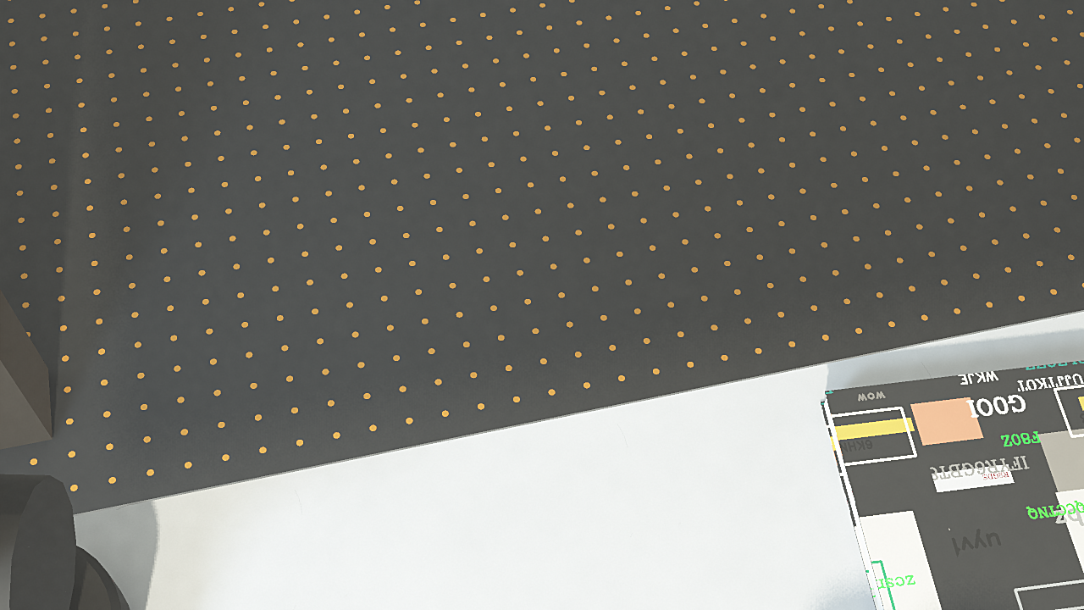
Query: Depth of the surface at (1032,487) from the viewer?
(1) 1.42 metres (2) 0.74 metres
Result: (2)
Query: Depth of the surface at (870,344) from the viewer?
(1) 1.75 metres (2) 5.04 metres (3) 8.56 metres (4) 2.97 metres
Result: (1)
Query: Depth of the surface at (1064,451) from the viewer?
(1) 0.76 metres (2) 1.21 metres
Result: (1)
Query: Depth of the surface at (948,402) from the viewer?
(1) 0.77 metres (2) 1.32 metres (3) 0.45 metres
Result: (1)
Query: Depth of the surface at (995,546) from the viewer?
(1) 0.73 metres (2) 0.43 metres (3) 0.26 metres
Result: (1)
Query: Depth of the surface at (969,314) from the viewer?
(1) 3.64 metres (2) 15.35 metres (3) 7.48 metres (4) 1.77 metres
Result: (4)
Query: How far from the camera would you say the surface at (411,317) is?
(1) 3.34 metres (2) 1.76 metres (3) 12.09 metres (4) 6.36 metres
Result: (2)
Query: What's the as-the-crow-flies distance from the surface at (1032,487) to the surface at (995,546)?
(1) 0.11 metres (2) 0.03 metres (3) 0.07 metres (4) 0.04 metres
Result: (4)
